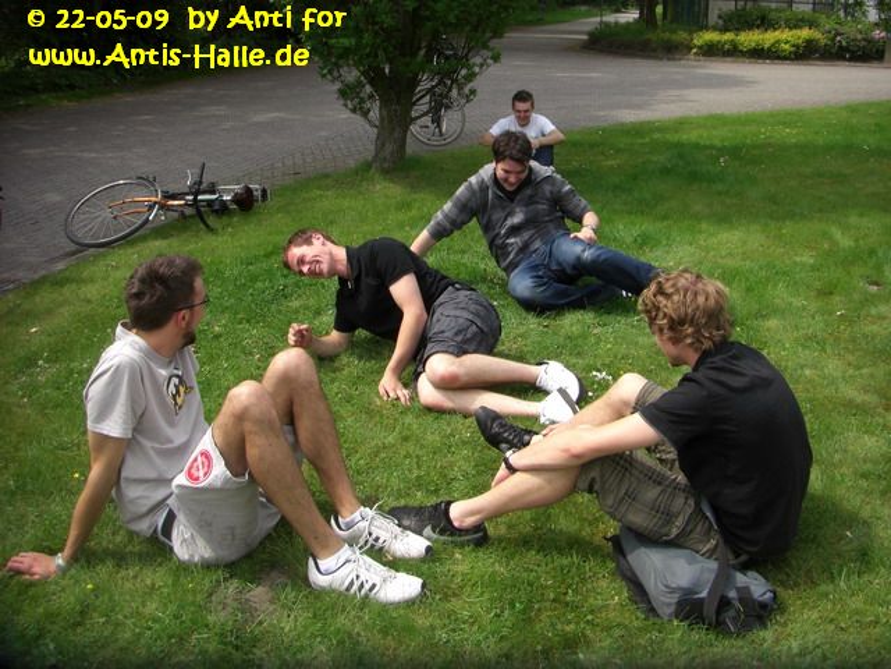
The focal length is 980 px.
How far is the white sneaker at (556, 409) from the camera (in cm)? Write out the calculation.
Edges: (539, 408), (578, 408)
Actual span across the line of sight ≈ 14.4 cm
Apparent span = 578 − 539 = 39 px
Distance from the camera = focal length × actual span / apparent span = 980 × 14.4 / 39 = 361.8 cm
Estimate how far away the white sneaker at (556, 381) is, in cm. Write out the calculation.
Edges: (538, 375), (585, 392)
Actual span across the line of sight ≈ 19.8 cm
Apparent span = √((585 − 538)² + (392 − 375)²) = 50 px
Distance from the camera = focal length × actual span / apparent span = 980 × 19.8 / 50 = 388.1 cm
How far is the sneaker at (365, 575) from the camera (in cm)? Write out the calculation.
Edges: (307, 562), (424, 587)
Actual span across the line of sight ≈ 31.2 cm
Apparent span = √((424 − 307)² + (587 − 562)²) = 120 px
Distance from the camera = focal length × actual span / apparent span = 980 × 31.2 / 120 = 254.8 cm
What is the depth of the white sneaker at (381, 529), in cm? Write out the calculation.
Edges: (333, 516), (420, 559)
Actual span across the line of sight ≈ 27.3 cm
Apparent span = √((420 − 333)² + (559 − 516)²) = 97 px
Distance from the camera = focal length × actual span / apparent span = 980 × 27.3 / 97 = 275.8 cm
